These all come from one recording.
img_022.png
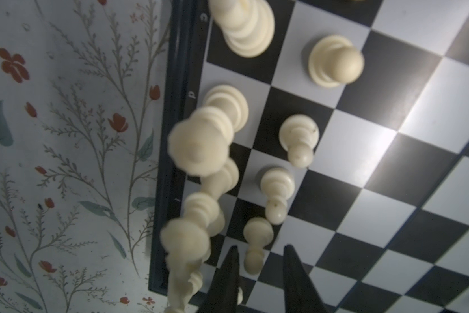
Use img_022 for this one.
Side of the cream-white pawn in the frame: right.
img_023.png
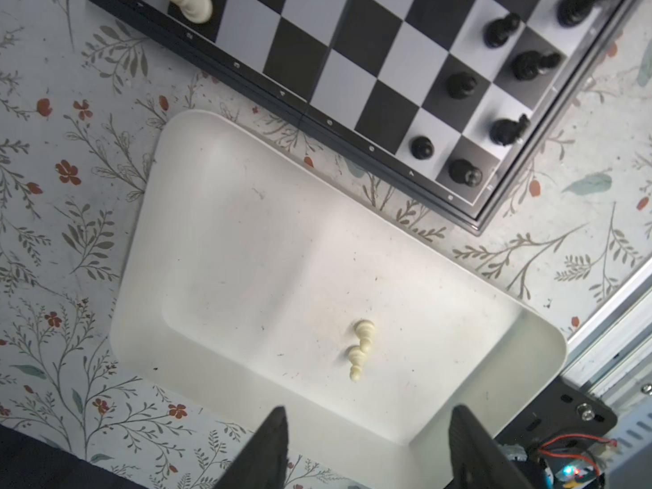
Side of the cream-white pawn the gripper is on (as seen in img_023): right
